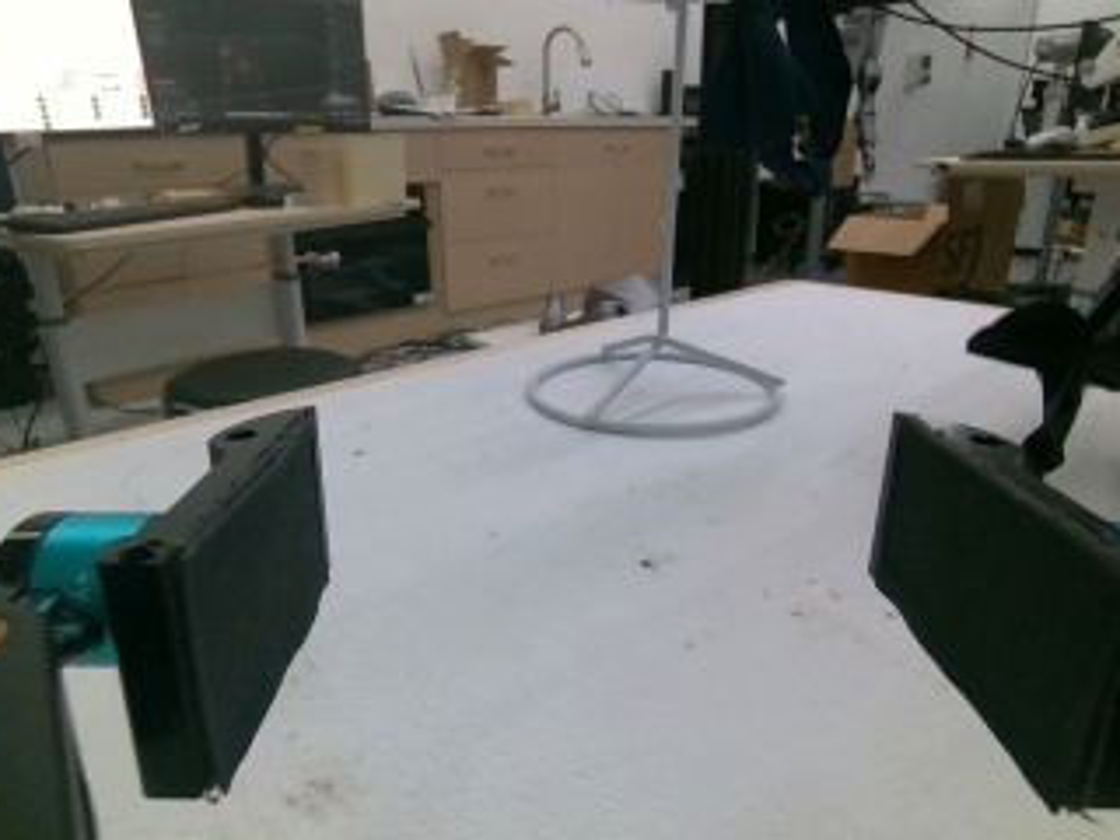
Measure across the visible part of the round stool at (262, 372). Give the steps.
Physical size: about 30.4 cm
Edge pixels: (161, 395), (345, 354)
Size in pixels = sqrt((345 - 161)^2 + (395 - 354)^2) = 189 px
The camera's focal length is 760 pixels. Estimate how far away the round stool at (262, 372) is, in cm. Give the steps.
Depth = focal length * physical size / size in pixels = 760 * 30.4 / 189 = 122.2 cm
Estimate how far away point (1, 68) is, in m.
1.36
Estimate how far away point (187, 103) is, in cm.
167.6
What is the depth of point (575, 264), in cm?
343.1
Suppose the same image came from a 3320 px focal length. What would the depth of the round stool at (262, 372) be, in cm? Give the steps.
Depth = focal length * physical size / size in pixels = 3320 * 30.4 / 189 = 534.0 cm
